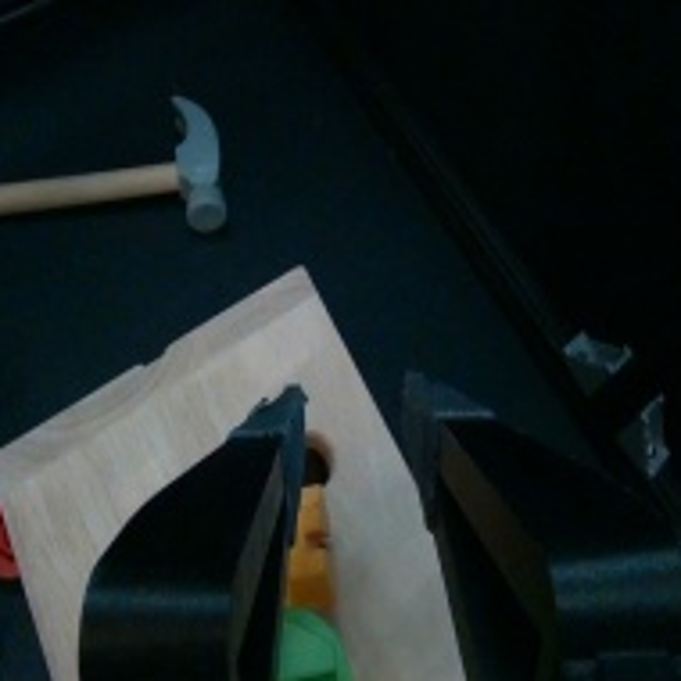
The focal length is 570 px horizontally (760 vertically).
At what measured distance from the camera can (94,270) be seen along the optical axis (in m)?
0.344

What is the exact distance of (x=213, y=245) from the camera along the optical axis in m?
0.360

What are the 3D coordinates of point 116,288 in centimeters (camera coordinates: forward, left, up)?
(34.1, 13.7, 2.4)

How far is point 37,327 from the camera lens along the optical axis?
326 mm

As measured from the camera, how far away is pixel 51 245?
0.348 m

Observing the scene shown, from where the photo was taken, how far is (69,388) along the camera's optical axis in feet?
1.026

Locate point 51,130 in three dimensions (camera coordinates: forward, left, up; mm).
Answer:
(386, 201, 110)

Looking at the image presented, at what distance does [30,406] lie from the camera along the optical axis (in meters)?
0.307

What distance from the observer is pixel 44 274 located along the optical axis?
34.0 cm

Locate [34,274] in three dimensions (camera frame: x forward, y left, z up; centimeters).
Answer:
(33.9, 18.8, 3.0)

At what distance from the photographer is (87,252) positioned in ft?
1.144

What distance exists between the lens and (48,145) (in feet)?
1.248

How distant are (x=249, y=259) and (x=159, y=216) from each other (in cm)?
6.4
